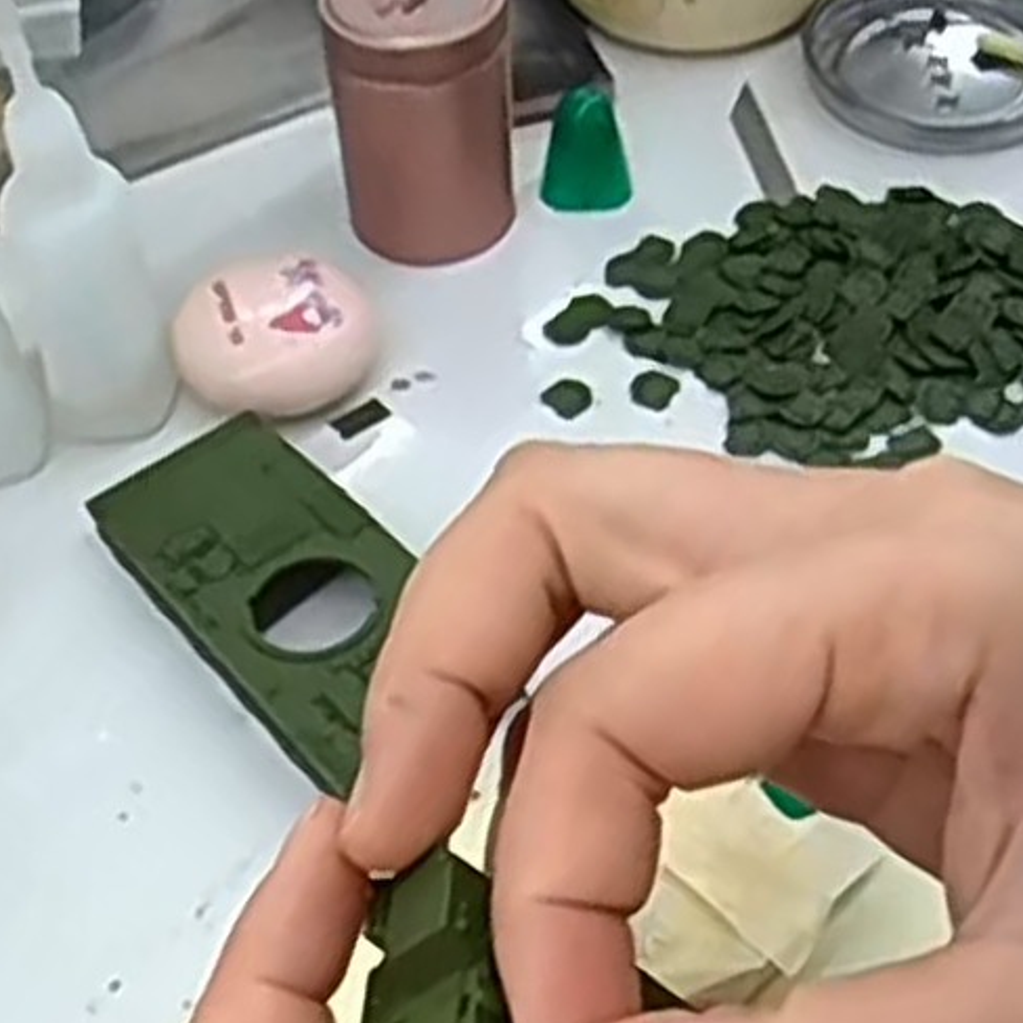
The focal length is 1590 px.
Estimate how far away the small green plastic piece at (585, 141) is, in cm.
42.3
